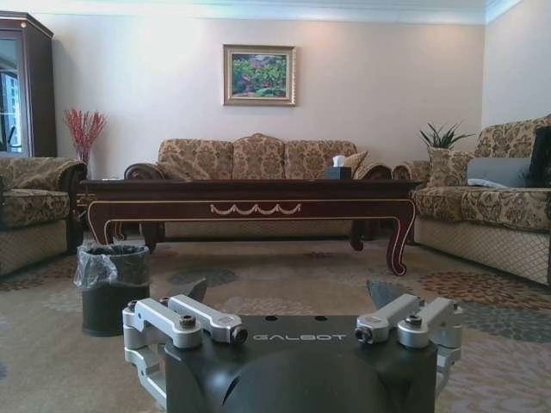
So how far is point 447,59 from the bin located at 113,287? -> 417.3 centimeters.
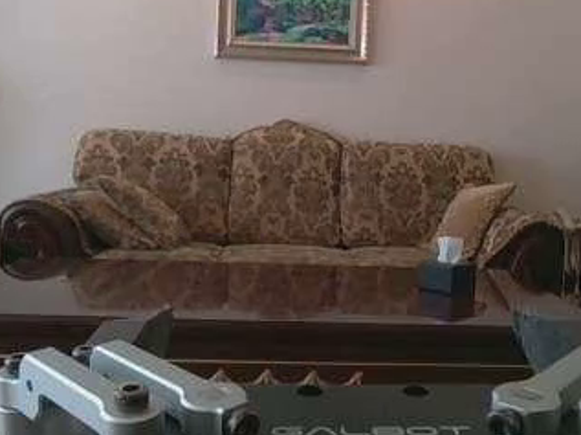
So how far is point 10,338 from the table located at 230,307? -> 51.1 centimeters.
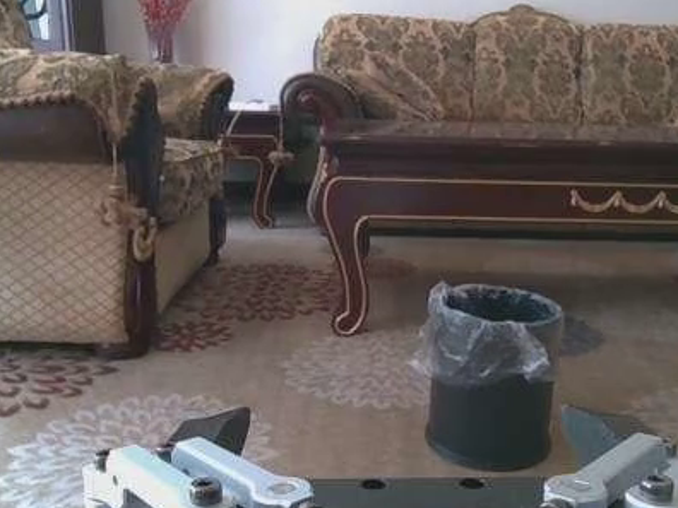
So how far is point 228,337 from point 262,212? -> 130.1 centimeters.
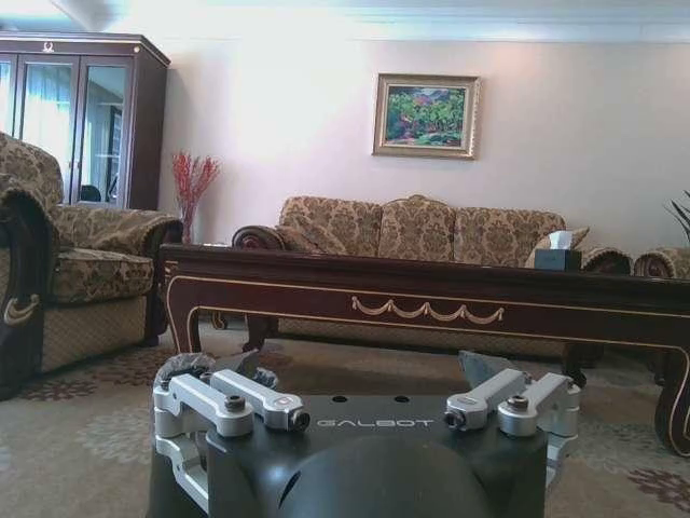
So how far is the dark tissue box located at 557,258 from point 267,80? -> 278.9 centimeters.
